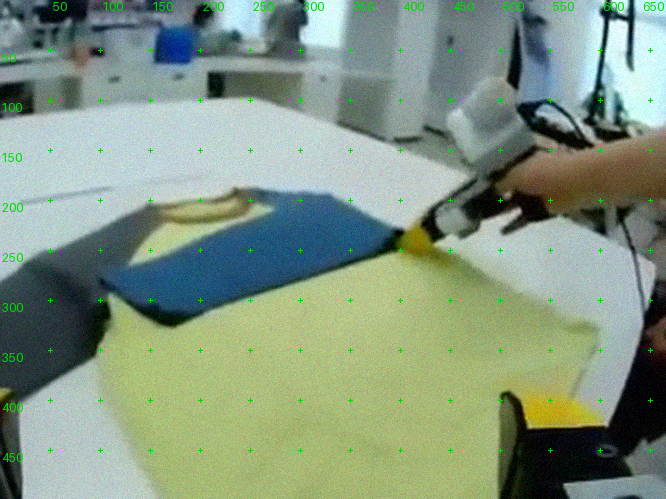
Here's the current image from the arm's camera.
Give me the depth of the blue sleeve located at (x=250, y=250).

39.0 centimetres

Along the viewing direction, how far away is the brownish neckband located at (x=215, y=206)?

47.0 centimetres

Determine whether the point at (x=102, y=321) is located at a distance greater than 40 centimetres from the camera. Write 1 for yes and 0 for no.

0

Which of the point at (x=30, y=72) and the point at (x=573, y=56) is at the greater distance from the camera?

the point at (x=573, y=56)

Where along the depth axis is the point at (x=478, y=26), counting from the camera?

433.4 centimetres

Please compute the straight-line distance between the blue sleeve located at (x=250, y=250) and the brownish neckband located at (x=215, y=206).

11.1 centimetres

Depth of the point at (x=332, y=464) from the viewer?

20.8 centimetres

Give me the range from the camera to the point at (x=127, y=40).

205.4 centimetres

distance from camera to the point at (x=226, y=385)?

24.5 centimetres

